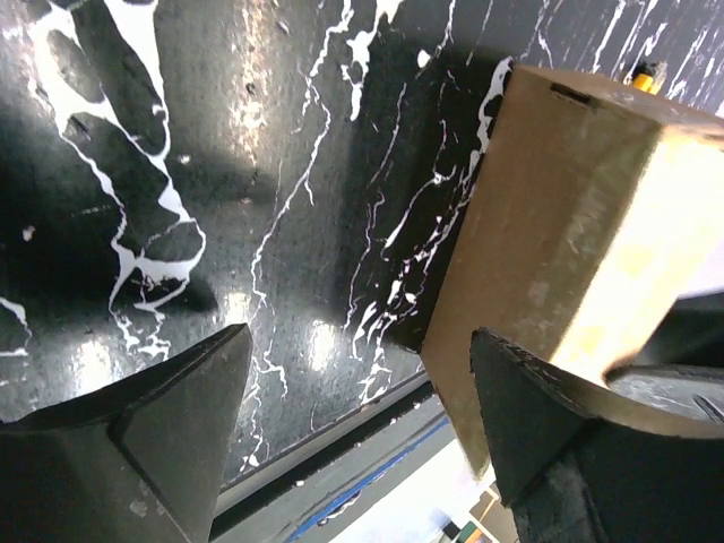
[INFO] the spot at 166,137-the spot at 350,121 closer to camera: the spot at 166,137
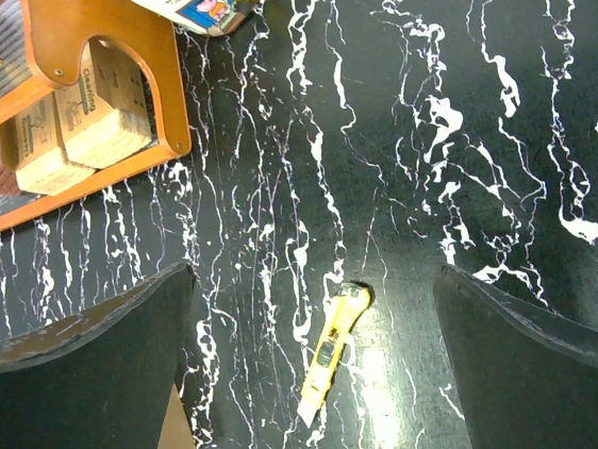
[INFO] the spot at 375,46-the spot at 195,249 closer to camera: the spot at 375,46
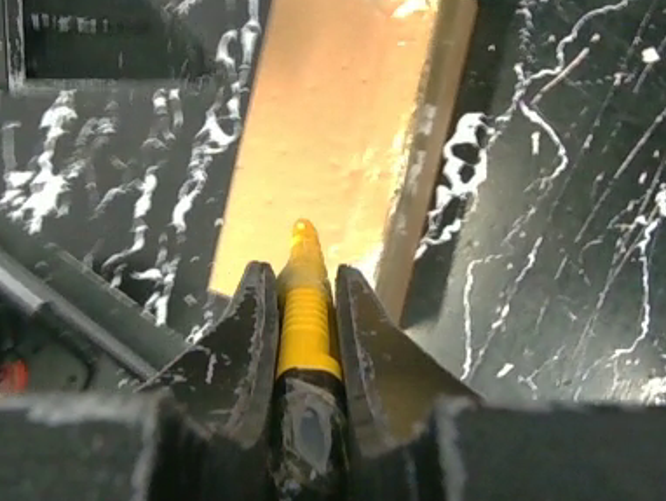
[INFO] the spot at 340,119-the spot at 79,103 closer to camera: the spot at 340,119
